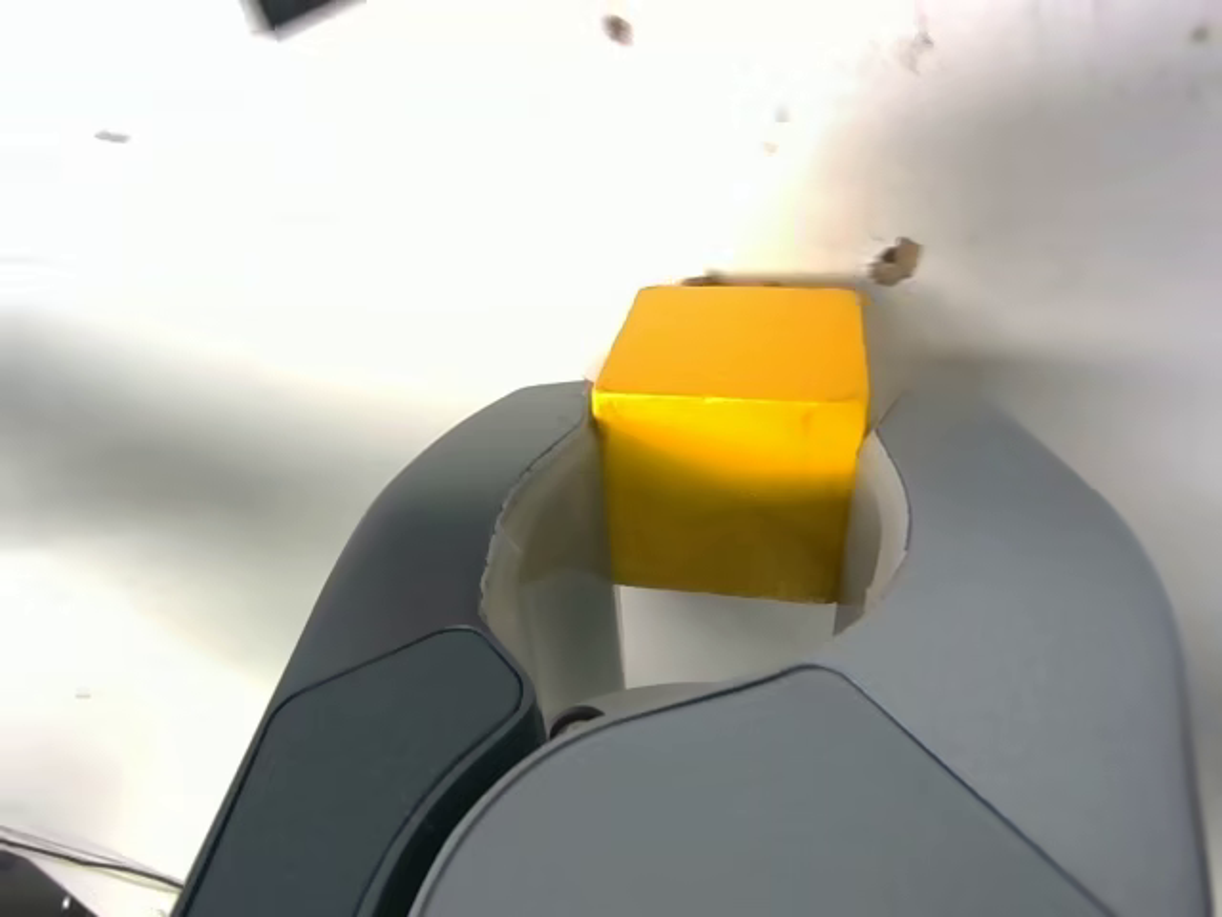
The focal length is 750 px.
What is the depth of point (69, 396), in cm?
23.3
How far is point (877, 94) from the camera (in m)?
0.134
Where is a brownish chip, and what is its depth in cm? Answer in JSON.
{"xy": [900, 258], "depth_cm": 14.9}
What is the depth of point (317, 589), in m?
0.256
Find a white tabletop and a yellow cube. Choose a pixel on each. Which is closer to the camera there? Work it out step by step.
White tabletop: at (384, 193), depth ≈ 16.9 cm
Yellow cube: at (732, 434), depth ≈ 10.3 cm
Comparison: 10.3 < 16.9
Closer: yellow cube
